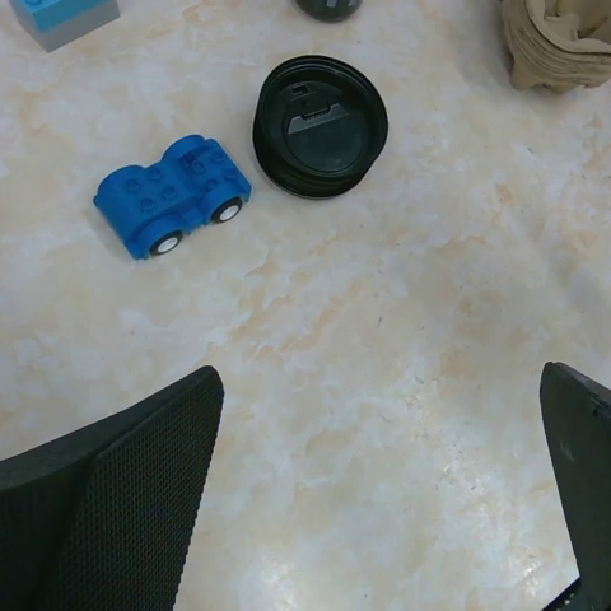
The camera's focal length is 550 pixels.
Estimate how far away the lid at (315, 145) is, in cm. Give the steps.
Real size: about 10.0 cm
Edges: (303, 196), (337, 60)
Apparent size = sqrt((337 - 303)^2 + (196 - 60)^2) = 140 px
Depth = focal length * real size / apparent size = 550 * 10.0 / 140 = 39.3 cm
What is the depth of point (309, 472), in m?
0.36
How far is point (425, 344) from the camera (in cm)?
41.4
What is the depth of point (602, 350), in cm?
45.4
